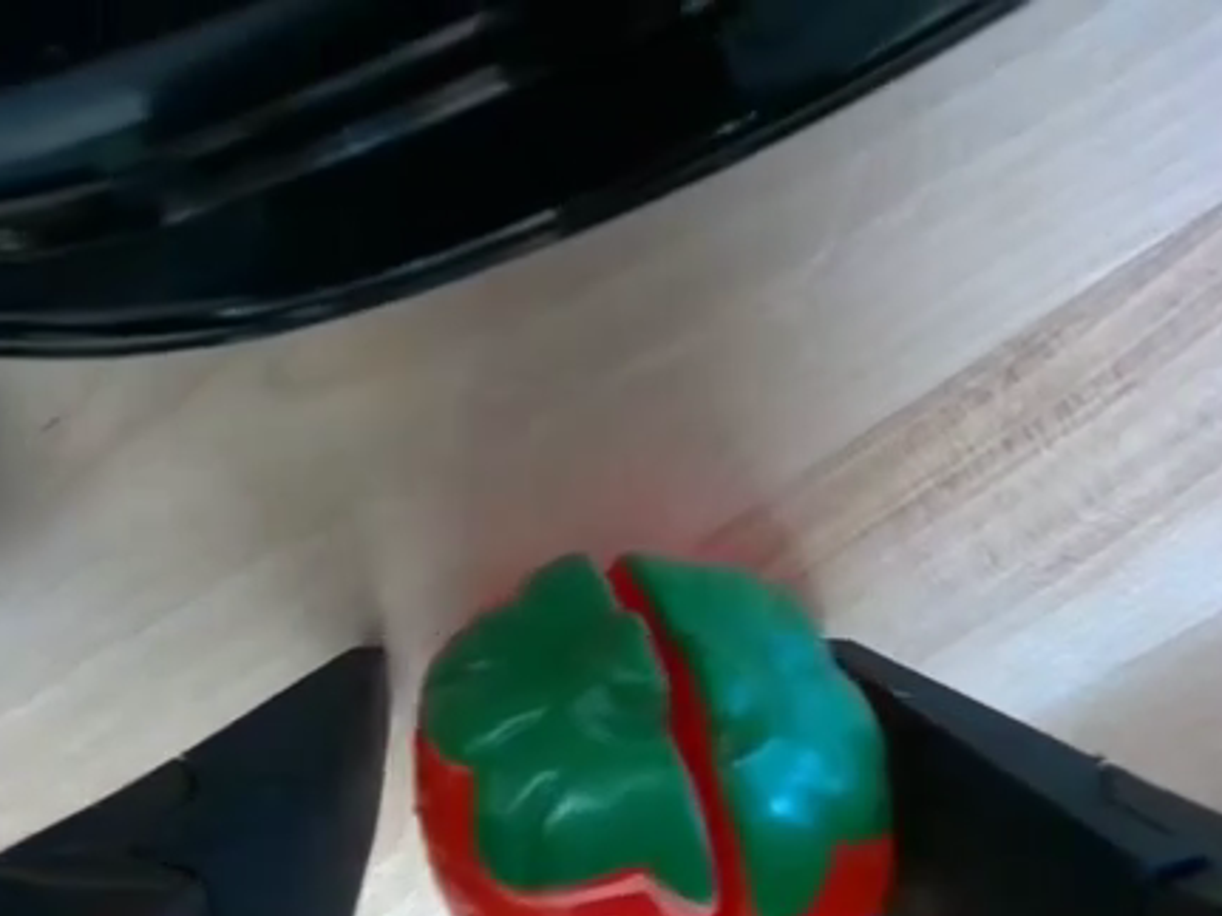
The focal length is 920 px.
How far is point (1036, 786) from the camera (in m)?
0.07
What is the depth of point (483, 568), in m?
0.11
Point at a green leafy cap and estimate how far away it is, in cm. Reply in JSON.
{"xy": [653, 809], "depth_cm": 7.6}
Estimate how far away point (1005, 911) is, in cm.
6.8
